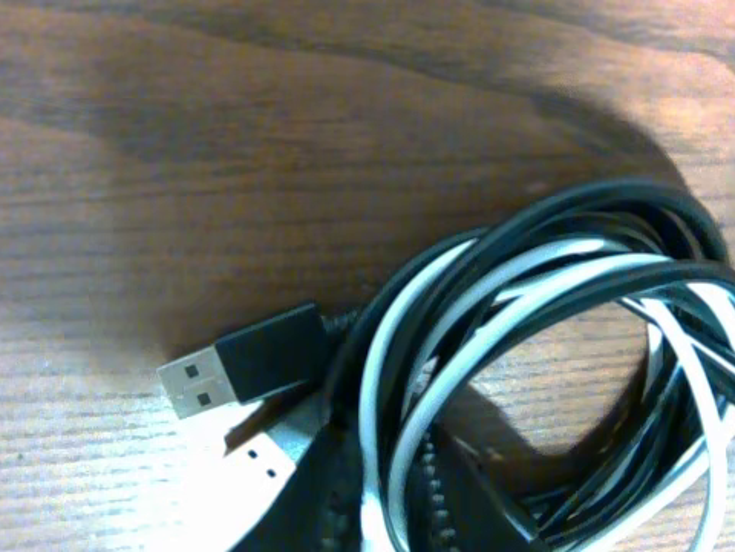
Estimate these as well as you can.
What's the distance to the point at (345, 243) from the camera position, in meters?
0.101 meters
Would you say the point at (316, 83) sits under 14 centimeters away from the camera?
yes
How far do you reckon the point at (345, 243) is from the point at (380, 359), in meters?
0.025 meters
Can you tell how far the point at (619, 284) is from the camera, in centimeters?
8.8 centimeters
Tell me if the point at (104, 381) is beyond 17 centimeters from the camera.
no
